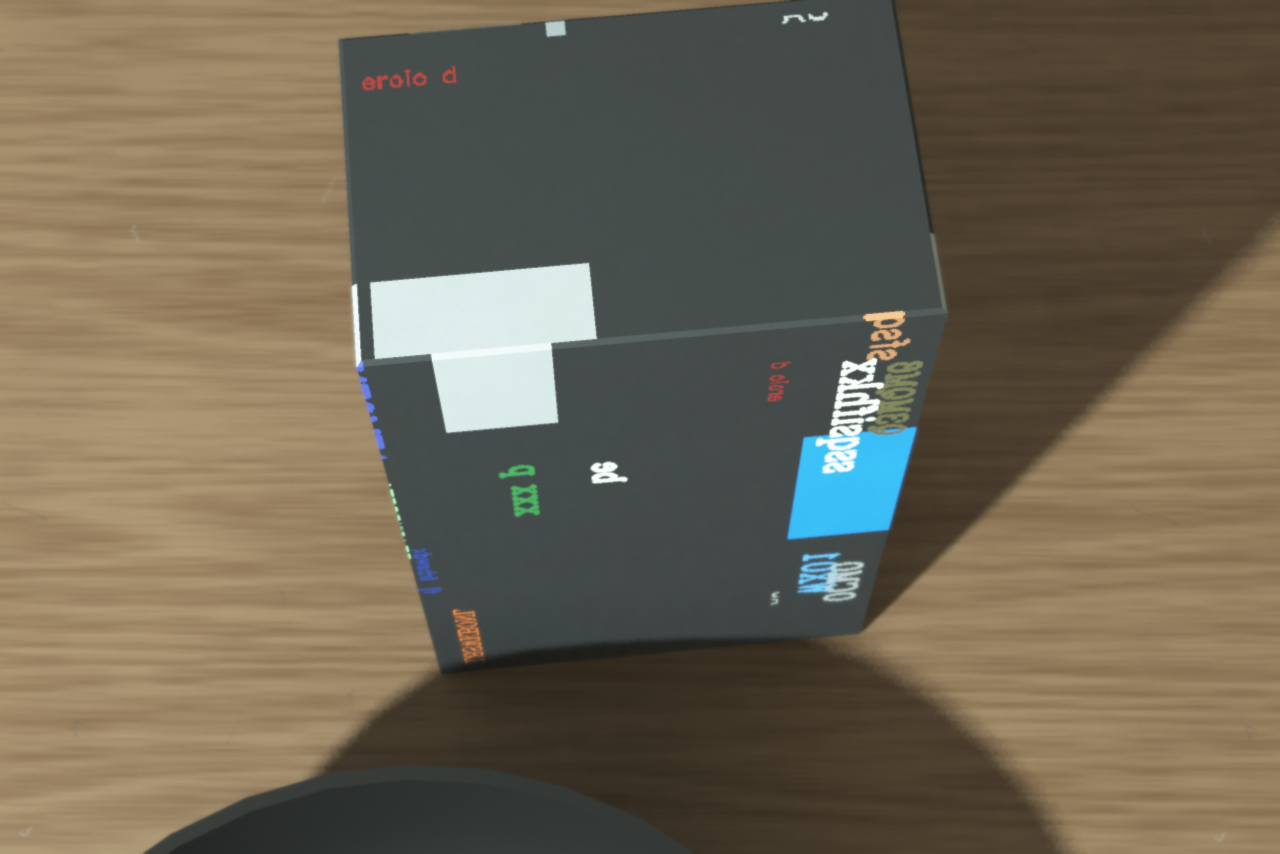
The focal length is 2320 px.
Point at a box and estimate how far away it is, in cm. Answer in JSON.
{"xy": [641, 321], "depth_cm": 37.0}
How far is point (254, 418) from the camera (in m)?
0.544
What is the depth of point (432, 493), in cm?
42.0
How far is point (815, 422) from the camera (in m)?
0.407
